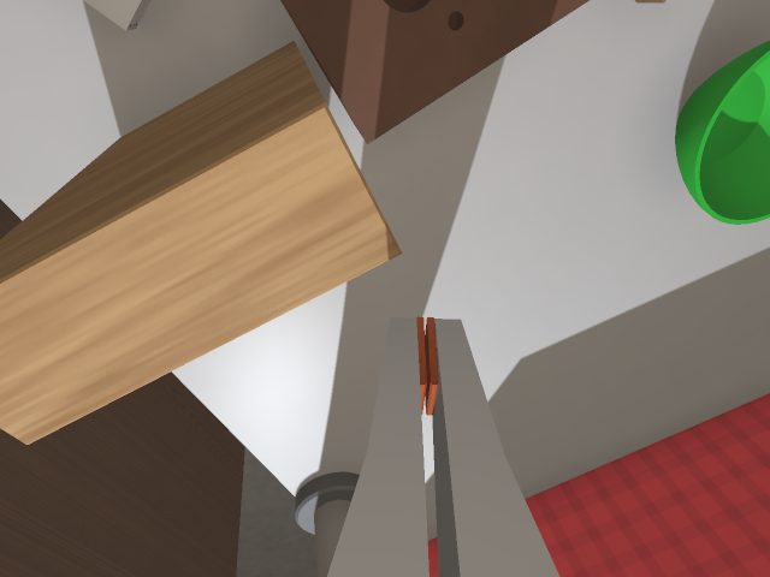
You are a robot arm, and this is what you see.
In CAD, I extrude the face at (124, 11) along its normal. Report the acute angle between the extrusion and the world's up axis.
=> ~0 degrees
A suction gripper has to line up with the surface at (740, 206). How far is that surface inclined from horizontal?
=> ~69 degrees
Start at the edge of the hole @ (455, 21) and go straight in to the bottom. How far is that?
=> ~1.1 cm
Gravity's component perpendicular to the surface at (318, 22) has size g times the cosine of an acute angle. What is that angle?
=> ~0 degrees
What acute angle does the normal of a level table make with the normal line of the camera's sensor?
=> ~34 degrees
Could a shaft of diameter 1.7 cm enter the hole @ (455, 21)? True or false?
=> false
